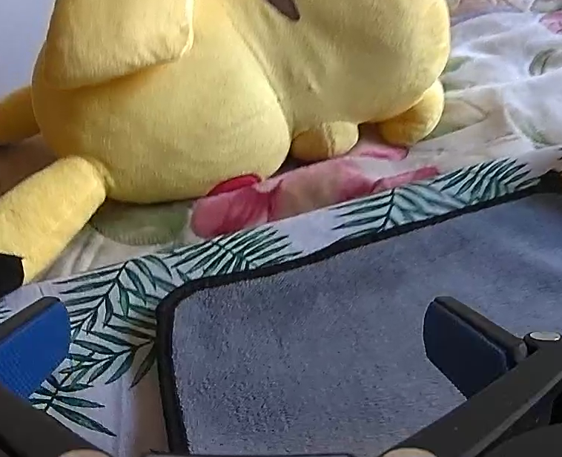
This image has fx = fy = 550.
Question: If you measured from the camera, would pixel column 260, row 391 or pixel column 356, row 194 be closer?
Answer: pixel column 260, row 391

Question: the camera and pixel column 95, row 2 less than 15cm apart? (yes/no)
Answer: no

Question: Quick one: pixel column 417, row 64 or pixel column 92, row 331, which is farther out from the camera?
Answer: pixel column 417, row 64

Question: Hey, which is nearer the camera, pixel column 171, row 267 or pixel column 360, row 53?
Answer: pixel column 171, row 267

Question: What is the Euclidean distance between pixel column 171, row 267 and pixel column 356, row 194? Measure in centimetres.
Answer: 16.4cm

